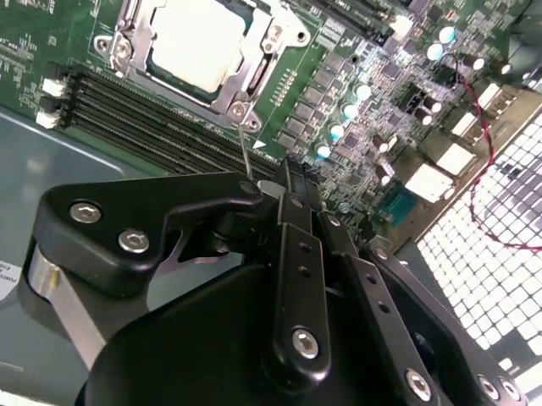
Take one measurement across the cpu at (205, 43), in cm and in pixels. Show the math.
Real span ≈ 4.8 cm
Endpoints: (154, 18), (240, 61)
Apparent span = √((240 − 154)² + (61 − 18)²) = 96 px
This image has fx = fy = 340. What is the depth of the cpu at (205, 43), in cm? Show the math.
Distance = focal length × real span ÷ apparent span = 340 × 4.8 ÷ 96 = 17.0 cm
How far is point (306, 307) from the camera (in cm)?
7.1
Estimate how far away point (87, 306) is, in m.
0.065
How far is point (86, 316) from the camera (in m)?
0.064
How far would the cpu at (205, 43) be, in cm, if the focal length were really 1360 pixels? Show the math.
Distance = focal length × real span ÷ apparent span = 1360 × 4.8 ÷ 96 = 68.0 cm
